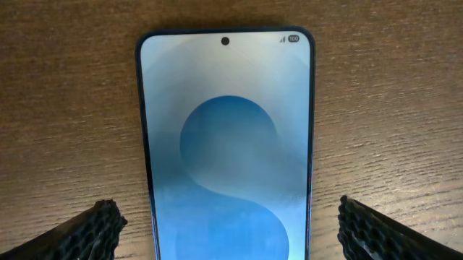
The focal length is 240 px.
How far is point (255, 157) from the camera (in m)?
0.108
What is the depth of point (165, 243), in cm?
11.4
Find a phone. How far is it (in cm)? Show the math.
Pixel: (226, 79)
Edge pixels: (144, 143), (312, 143)
Apparent size = 312 - 144 = 168 px
Actual size ≈ 7.6 cm
Depth = focal length · actual size / apparent size = 240 · 7.6 / 168 = 10.9 cm
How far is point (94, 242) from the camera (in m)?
0.080
